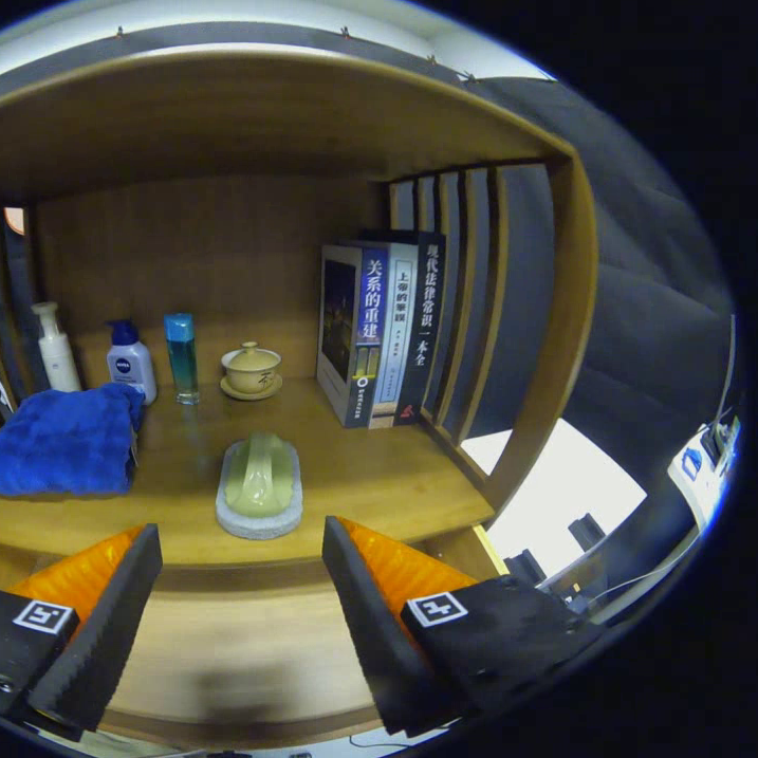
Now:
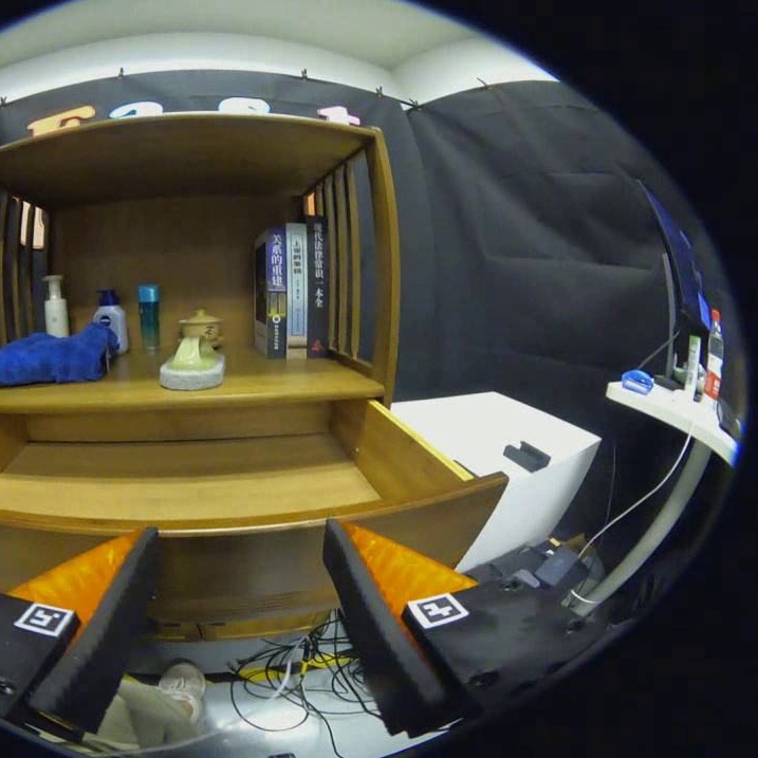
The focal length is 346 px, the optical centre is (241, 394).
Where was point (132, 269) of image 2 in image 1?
[151, 281]
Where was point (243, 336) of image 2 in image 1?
[304, 370]
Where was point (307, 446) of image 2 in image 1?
hidden
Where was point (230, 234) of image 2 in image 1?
[289, 234]
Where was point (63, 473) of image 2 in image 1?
hidden
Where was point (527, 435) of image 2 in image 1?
[584, 496]
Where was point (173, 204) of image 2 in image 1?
[207, 188]
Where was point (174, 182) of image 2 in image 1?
[209, 160]
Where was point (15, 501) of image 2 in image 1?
hidden
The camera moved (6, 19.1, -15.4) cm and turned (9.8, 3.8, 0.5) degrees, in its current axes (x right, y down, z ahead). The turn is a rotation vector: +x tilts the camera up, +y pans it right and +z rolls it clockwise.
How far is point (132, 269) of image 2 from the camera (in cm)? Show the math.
Match in image 1: (151, 281)
Lens distortion: too large to triangulate
Estimated depth ≈ 64.9 cm
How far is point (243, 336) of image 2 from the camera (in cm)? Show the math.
Match in image 1: (304, 370)
Lens distortion: too large to triangulate
Estimated depth ≈ 73.8 cm
